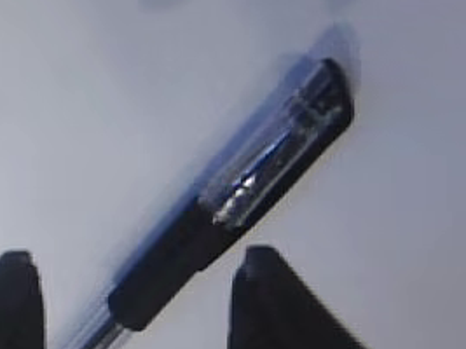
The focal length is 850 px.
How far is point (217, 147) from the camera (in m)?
0.17
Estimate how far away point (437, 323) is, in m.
0.18
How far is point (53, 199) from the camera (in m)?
0.17
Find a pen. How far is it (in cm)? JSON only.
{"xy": [233, 198], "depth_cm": 16.5}
